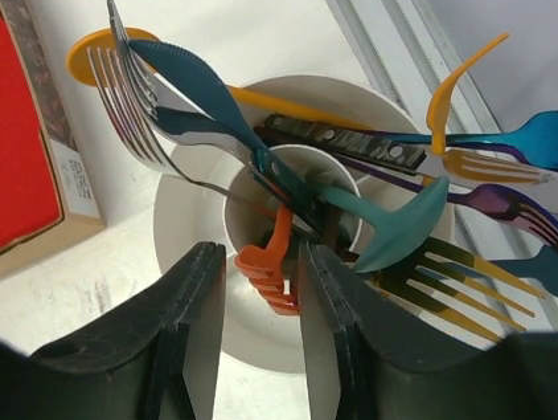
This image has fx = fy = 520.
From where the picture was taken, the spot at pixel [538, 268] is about 200 mm away.
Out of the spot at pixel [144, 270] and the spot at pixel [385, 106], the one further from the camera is the spot at pixel [144, 270].
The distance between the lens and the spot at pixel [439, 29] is 378 mm.
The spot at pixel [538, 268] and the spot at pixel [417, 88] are 202 mm apart.
